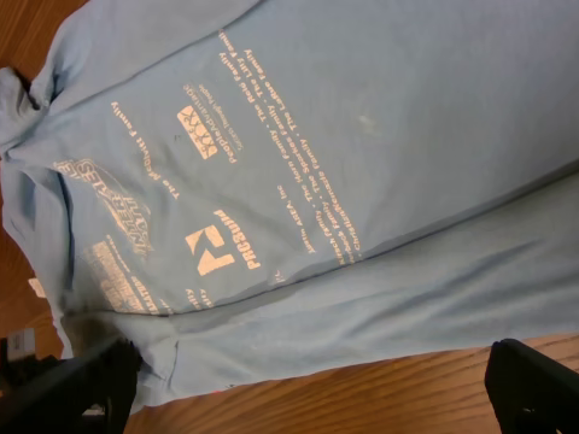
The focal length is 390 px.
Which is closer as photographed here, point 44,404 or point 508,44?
point 44,404

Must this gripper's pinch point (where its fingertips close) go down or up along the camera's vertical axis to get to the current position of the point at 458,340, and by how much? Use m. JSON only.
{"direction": "down", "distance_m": 0.049}

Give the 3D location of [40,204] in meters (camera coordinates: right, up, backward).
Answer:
(-0.266, 0.014, -0.432)

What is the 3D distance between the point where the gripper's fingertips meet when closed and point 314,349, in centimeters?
23.9

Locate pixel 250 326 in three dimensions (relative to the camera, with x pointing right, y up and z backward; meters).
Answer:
(-0.034, -0.096, -0.348)

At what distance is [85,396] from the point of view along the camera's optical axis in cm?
7.7

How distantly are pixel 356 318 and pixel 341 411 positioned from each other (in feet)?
0.335

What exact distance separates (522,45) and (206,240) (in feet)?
0.849

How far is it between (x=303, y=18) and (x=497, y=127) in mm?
127

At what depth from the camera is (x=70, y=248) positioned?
44.3 cm

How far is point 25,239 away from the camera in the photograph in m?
0.475

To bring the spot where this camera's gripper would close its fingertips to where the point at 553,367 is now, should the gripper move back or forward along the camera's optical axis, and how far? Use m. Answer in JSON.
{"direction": "back", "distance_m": 0.023}

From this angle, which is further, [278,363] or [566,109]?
[278,363]

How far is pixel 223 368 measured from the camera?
38.5cm

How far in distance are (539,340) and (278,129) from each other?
0.214 metres

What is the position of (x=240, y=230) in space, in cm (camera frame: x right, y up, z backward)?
(-3.8, -1.1, -31.2)

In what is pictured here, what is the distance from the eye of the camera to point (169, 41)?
0.277m

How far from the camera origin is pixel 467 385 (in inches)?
10.51

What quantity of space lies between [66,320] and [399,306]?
16.59 inches

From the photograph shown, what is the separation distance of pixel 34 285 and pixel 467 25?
0.555 metres

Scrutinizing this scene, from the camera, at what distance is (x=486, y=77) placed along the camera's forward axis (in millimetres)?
196

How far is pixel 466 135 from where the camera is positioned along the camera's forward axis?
211 mm

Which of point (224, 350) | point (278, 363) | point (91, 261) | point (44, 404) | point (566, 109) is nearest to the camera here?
point (44, 404)

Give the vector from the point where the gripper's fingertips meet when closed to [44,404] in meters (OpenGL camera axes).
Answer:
(-0.045, 0.004, 0.029)

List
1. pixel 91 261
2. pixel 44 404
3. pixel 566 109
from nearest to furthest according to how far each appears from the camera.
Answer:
1. pixel 44 404
2. pixel 566 109
3. pixel 91 261

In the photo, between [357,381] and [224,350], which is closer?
[357,381]

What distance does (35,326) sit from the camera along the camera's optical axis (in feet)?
1.825
